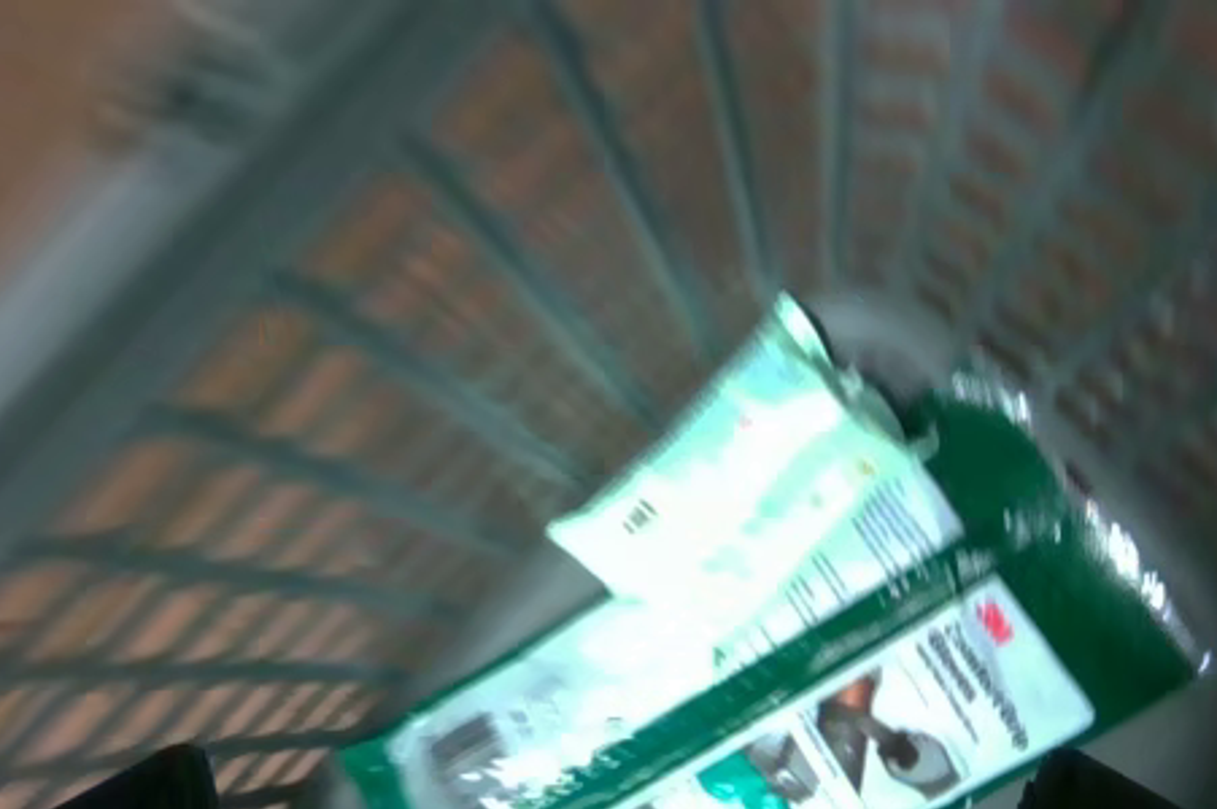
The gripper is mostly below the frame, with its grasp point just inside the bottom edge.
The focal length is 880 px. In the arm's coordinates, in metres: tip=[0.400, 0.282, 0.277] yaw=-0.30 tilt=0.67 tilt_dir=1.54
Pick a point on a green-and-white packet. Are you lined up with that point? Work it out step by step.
Green-and-white packet: pixel (762, 640)
Spot straight below the gripper: (740, 691)
Offset right in the picture ~ 0.009 m
Offset up in the picture ~ 0.019 m
Picture right, in the arm's axes = (cos(yaw), sin(yaw)) = (cos(-0.30), sin(-0.30)) = (0.955, -0.296)
Picture up, in the arm's axes = (-sin(yaw), cos(yaw)) = (0.296, 0.955)
Move = offset right * picture right + offset up * picture up = 0.009 * (0.955, -0.296) + 0.019 * (0.296, 0.955) = (0.014, 0.015) m
New position = tip + move = (0.400, 0.282) + (0.014, 0.015) = (0.414, 0.297) m
Distance to move = sqrt(0.014**2 + 0.015**2) = 0.021 m
Lined up (within 0.02 m)? 0.021 >= 0.02, so no
